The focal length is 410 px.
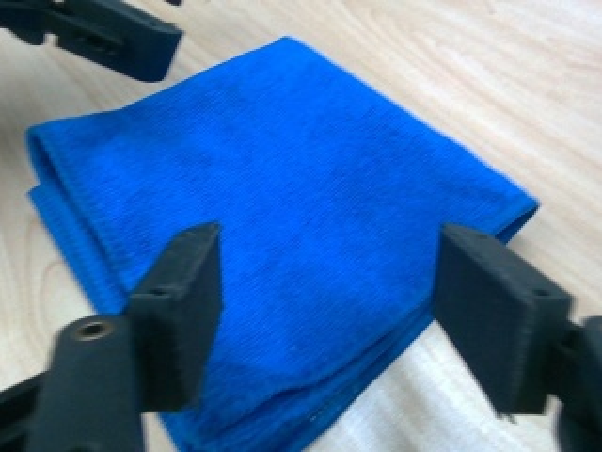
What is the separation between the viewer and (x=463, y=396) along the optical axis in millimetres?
131

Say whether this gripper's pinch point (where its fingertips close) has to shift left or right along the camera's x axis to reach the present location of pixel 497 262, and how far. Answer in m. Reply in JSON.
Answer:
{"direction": "right", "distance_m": 0.031}

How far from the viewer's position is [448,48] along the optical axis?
238 millimetres

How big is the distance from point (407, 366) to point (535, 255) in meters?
0.069

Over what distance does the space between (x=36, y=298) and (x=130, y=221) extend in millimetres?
61

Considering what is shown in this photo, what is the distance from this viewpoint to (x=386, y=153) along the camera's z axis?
0.161 metres

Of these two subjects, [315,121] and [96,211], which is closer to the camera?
[96,211]

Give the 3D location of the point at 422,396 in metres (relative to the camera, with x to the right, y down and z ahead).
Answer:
(0.039, 0.055, 0.132)

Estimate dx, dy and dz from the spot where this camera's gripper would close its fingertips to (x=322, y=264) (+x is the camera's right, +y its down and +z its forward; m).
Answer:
(0.001, 0.006, 0.021)

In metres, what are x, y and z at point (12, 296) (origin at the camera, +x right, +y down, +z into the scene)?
(-0.116, 0.028, 0.161)

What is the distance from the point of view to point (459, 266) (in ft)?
0.279

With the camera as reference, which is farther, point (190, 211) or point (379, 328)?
point (190, 211)

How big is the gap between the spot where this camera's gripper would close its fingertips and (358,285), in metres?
0.021

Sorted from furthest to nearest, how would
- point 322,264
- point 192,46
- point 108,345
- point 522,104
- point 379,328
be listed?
point 192,46, point 522,104, point 322,264, point 379,328, point 108,345

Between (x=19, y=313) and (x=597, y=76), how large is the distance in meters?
0.295

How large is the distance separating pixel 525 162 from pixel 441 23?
119mm

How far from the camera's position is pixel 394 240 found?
0.133 meters

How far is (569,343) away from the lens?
2.67 inches

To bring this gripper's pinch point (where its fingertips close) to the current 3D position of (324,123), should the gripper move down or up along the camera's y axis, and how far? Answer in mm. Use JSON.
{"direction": "up", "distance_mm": 50}

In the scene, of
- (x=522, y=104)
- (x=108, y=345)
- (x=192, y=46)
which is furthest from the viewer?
(x=192, y=46)

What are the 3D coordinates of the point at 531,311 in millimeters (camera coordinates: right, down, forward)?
(37, 14, 66)

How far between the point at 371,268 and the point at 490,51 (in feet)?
0.578

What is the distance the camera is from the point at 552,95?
21.0 centimetres

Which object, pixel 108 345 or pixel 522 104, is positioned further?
pixel 522 104

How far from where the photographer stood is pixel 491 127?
0.654ft

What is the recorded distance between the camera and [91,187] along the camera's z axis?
0.144m
